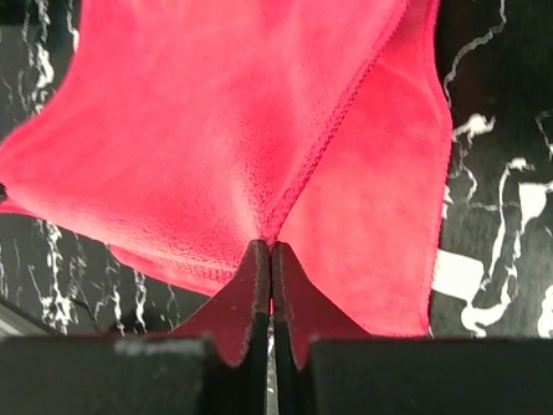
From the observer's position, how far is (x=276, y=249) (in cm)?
13.7

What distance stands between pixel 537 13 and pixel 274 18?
14.3 cm

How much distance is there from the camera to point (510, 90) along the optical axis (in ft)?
0.81

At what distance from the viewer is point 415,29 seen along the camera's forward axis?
0.26 metres

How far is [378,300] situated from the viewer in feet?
1.02

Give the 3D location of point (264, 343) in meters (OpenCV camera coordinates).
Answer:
(-0.002, 0.021, 0.076)

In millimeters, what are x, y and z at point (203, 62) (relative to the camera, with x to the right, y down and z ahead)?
(-49, -96, 321)

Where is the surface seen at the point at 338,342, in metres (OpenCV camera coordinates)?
(0.004, 0.010, 0.035)

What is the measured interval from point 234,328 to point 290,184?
9.1cm

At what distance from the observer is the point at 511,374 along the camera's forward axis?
33 millimetres

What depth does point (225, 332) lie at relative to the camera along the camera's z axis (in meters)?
0.08

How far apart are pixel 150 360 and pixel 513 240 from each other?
267 millimetres

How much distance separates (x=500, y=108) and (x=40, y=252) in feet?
1.60

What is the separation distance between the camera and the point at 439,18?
10.26 inches

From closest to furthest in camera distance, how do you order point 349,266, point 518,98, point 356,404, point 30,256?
point 356,404 → point 518,98 → point 349,266 → point 30,256

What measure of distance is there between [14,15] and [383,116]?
16.05 inches

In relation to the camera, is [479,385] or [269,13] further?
[269,13]

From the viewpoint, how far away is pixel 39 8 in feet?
1.50

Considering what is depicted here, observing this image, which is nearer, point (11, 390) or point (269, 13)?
point (11, 390)

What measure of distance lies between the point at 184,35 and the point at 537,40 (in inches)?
8.75

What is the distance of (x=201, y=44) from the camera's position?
12.86 inches

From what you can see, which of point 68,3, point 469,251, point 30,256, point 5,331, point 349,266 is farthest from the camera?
point 5,331

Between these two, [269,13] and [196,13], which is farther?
[196,13]
